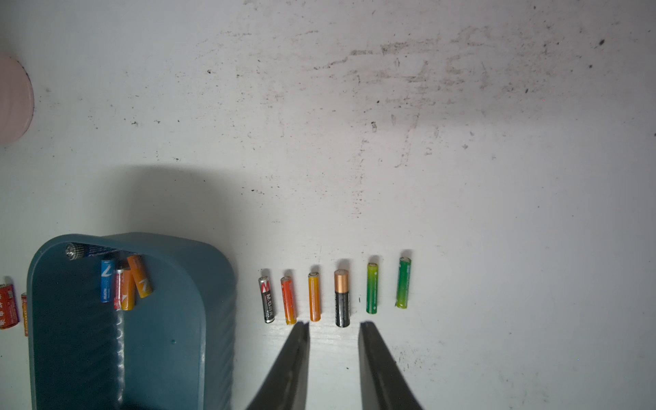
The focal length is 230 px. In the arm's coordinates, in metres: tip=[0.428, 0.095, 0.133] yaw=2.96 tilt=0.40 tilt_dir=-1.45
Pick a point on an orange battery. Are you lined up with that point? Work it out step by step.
Orange battery: at (313, 278)
Where the gripper would land: (344, 250)
Gap right in the picture: about -0.029 m
Gap up in the picture: about -0.025 m
Picture right, in the arm's axes = (cos(yaw), sin(yaw)) = (cos(2.96), sin(2.96)) = (-0.984, 0.181)
Picture up, in the arm's axes = (-sin(yaw), cos(yaw)) = (-0.181, -0.984)
Move = gap right * picture right + gap up * picture up = -0.029 * (-0.984, 0.181) + (-0.025) * (-0.181, -0.984) = (0.033, 0.019) m
New position = tip + move = (0.428, 0.095) + (0.033, 0.019) = (0.461, 0.114) m
Distance to move = sqrt(0.033^2 + 0.019^2) = 0.038 m
Lined up (within 0.02 m)? 0.038 >= 0.02, so no
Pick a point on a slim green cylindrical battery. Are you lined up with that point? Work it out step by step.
Slim green cylindrical battery: at (372, 268)
Where the gripper would land: (344, 250)
Gap right in the picture: about 0.026 m
Gap up in the picture: about -0.013 m
Picture right, in the arm's axes = (cos(yaw), sin(yaw)) = (cos(2.96), sin(2.96)) = (-0.984, 0.181)
Picture up, in the arm's axes = (-sin(yaw), cos(yaw)) = (-0.181, -0.984)
Move = gap right * picture right + gap up * picture up = 0.026 * (-0.984, 0.181) + (-0.013) * (-0.181, -0.984) = (-0.023, 0.017) m
New position = tip + move = (0.428, 0.095) + (-0.023, 0.017) = (0.405, 0.112) m
Distance to move = sqrt((-0.023)^2 + 0.017^2) = 0.029 m
Lined up (within 0.02 m)? 0.029 >= 0.02, so no
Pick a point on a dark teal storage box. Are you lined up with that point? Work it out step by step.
Dark teal storage box: at (176, 330)
Where the gripper would land: (344, 250)
Gap right in the picture: about -0.181 m
Gap up in the picture: about -0.091 m
Picture right, in the arm's axes = (cos(yaw), sin(yaw)) = (cos(2.96), sin(2.96)) = (-0.984, 0.181)
Picture up, in the arm's axes = (-sin(yaw), cos(yaw)) = (-0.181, -0.984)
Move = gap right * picture right + gap up * picture up = -0.181 * (-0.984, 0.181) + (-0.091) * (-0.181, -0.984) = (0.195, 0.057) m
New position = tip + move = (0.428, 0.095) + (0.195, 0.057) = (0.623, 0.152) m
Distance to move = sqrt(0.195^2 + 0.057^2) = 0.203 m
Lined up (within 0.02 m)? 0.203 >= 0.02, so no
